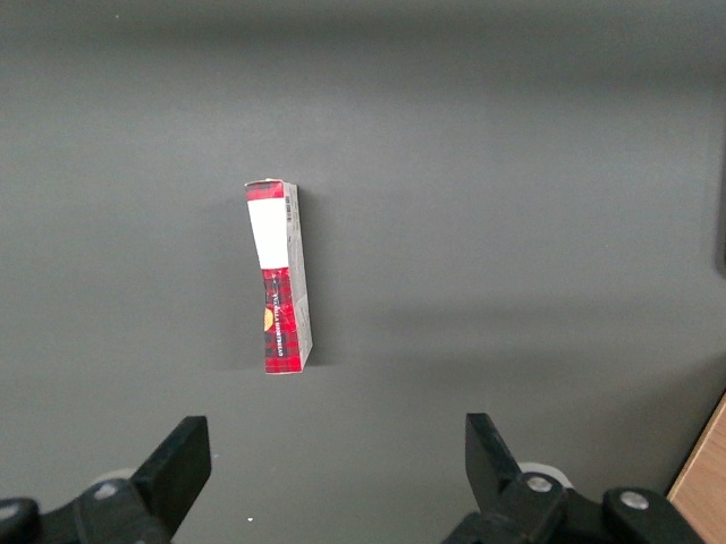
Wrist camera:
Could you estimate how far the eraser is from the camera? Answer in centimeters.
Not visible.
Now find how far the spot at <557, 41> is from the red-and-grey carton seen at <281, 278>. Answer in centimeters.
40.2 cm.
